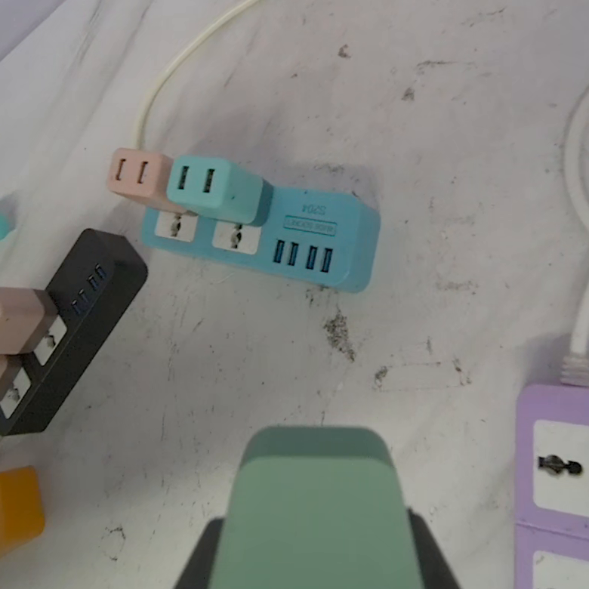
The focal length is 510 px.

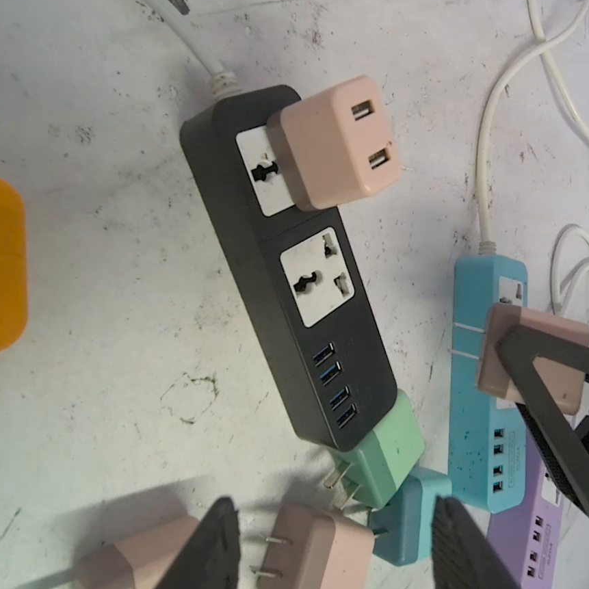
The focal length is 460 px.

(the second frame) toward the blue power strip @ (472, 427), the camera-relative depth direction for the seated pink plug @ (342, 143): farther
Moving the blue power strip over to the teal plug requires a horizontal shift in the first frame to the left.
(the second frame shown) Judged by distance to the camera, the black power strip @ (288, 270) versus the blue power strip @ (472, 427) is closer.
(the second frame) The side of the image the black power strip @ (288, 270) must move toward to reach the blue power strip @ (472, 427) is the right.
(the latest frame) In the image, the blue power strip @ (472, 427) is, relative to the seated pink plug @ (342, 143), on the right.
